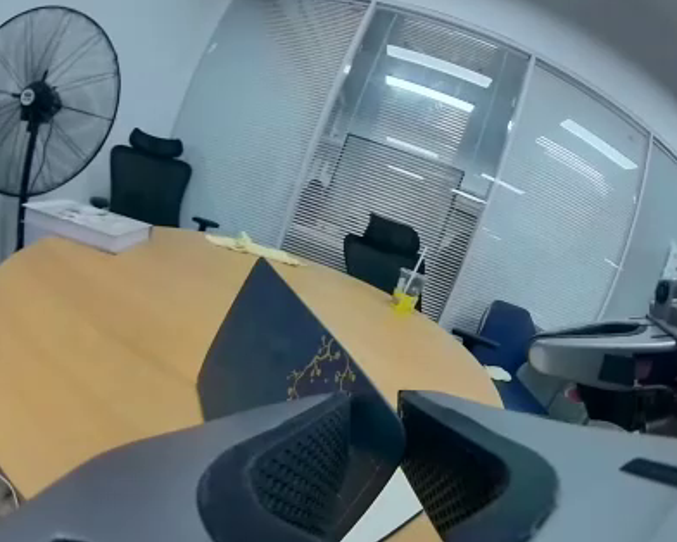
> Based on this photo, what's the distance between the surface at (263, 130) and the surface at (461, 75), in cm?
roughly 128.1 cm
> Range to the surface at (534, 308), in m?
roughly 1.355 m
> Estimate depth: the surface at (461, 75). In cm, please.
roughly 124.3 cm
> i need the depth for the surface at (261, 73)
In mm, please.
roughly 1438 mm
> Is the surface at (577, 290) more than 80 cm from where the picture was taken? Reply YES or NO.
YES
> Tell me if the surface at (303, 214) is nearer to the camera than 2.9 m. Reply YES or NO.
YES
